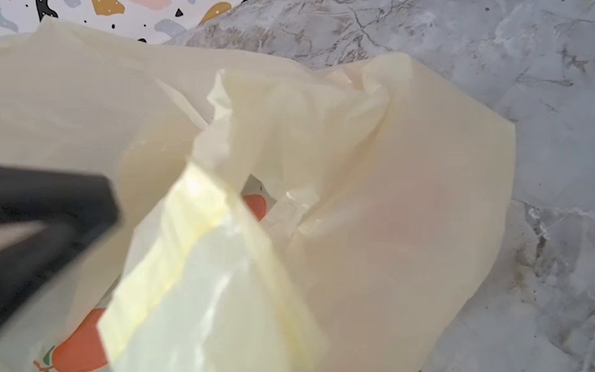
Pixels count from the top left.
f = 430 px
The distance between the lens and the point at [553, 176] is 13.3in.
Between the point at [526, 57] and the point at [258, 9], the distance is 12.9in.
The point at [488, 301] lies at a distance from the point at [553, 176] of about 4.1in.
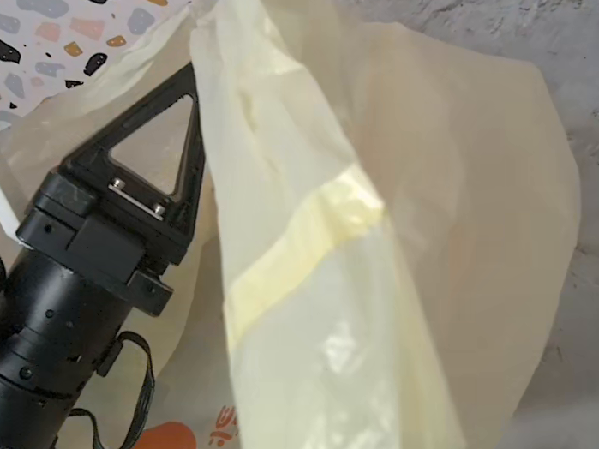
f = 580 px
The distance between the lens and the point at [70, 20] is 28.4in.
Between the point at [88, 292] and the point at [95, 320], the distance is 0.5in.
The point at [70, 20] lies at a distance from the point at [126, 16] of about 2.8in.
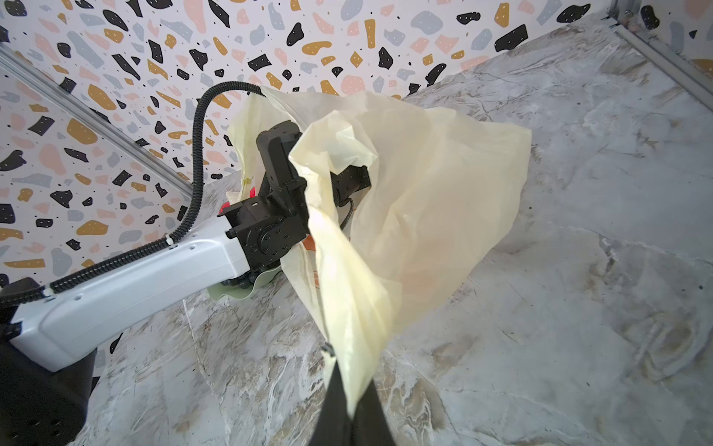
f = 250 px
The distance between the lens and the point at [530, 228] is 12.1in.
Between the point at [530, 228] and the point at [101, 46], the distance is 35.6in.
The point at [646, 176] lies at a distance from the point at [137, 346] of about 36.8in.
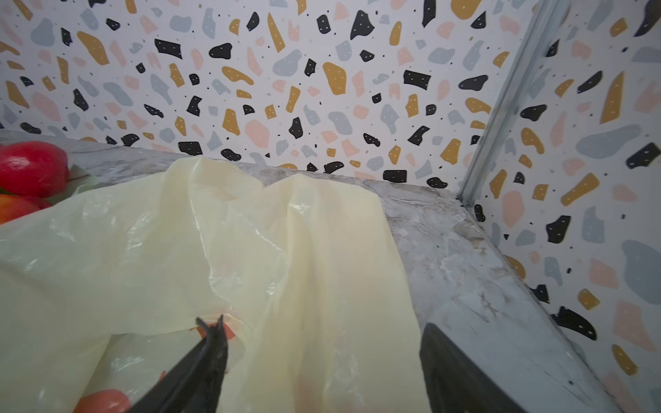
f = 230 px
The distance between the lens and the point at [323, 40] is 17.3in.
Between the point at [315, 84] and the point at [323, 40], the distance is 2.8in.
The point at [179, 138] lies at a distance from the point at [135, 234] of about 17.3in.
